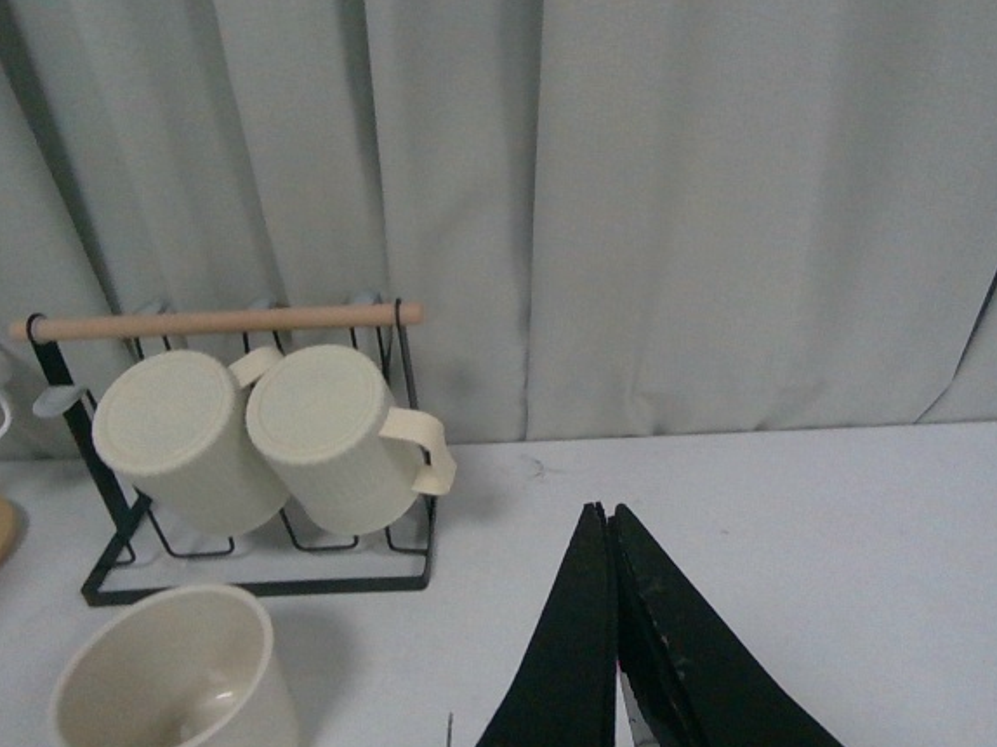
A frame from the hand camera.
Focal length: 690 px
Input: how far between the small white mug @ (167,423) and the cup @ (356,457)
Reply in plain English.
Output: That's roughly 10.0 cm.
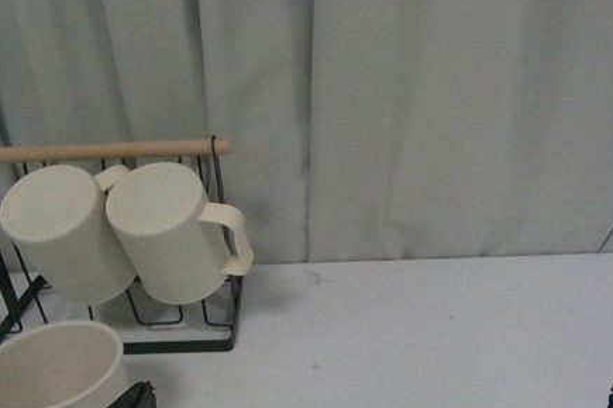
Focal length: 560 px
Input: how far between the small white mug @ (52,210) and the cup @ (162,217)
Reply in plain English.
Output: That's roughly 8.3 cm.
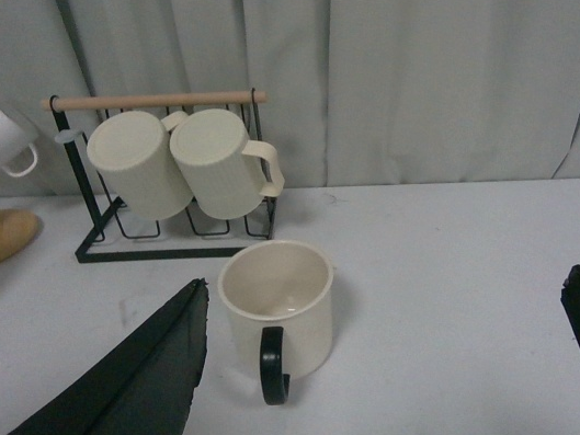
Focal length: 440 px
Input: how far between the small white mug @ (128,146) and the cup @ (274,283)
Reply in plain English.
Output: That's roughly 19.1 cm.
